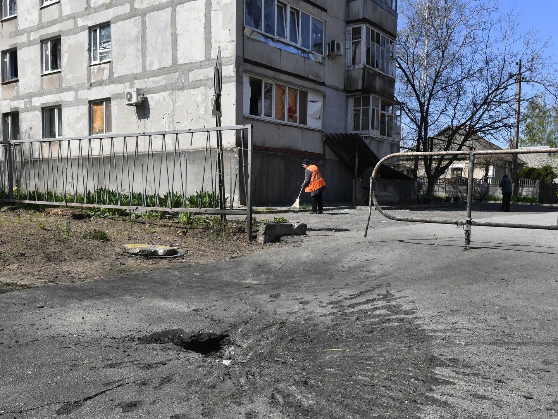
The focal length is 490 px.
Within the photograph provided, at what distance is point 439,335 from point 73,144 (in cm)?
1845

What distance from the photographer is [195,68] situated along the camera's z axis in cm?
1628

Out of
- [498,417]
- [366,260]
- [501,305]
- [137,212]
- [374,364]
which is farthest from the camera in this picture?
[137,212]

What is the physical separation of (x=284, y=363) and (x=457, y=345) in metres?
1.25

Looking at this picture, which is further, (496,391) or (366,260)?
(366,260)

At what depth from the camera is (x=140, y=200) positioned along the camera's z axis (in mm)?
10085

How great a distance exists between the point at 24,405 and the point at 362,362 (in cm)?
203

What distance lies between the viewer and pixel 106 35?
18.6 meters

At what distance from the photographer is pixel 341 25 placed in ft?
70.2

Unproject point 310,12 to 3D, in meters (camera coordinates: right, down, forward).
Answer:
(1.20, -7.65, 19.15)

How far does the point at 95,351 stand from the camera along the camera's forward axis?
333cm

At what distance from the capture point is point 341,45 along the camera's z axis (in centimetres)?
2037

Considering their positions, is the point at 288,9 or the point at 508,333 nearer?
the point at 508,333

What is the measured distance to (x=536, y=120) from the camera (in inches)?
2246

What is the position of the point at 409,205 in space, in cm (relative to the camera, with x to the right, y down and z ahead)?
(579, -20, 2228)

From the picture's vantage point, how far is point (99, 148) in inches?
763

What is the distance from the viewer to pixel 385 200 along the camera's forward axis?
70.6 ft

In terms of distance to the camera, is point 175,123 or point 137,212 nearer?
point 137,212

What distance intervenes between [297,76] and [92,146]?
8816 mm

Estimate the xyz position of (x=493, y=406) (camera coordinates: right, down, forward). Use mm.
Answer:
(1124, 1038, 2662)

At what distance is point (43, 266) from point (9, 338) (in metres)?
2.81

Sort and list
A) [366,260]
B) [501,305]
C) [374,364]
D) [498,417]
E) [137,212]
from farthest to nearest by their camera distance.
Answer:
[137,212] > [366,260] > [501,305] > [374,364] > [498,417]

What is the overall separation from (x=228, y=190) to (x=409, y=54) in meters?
15.8
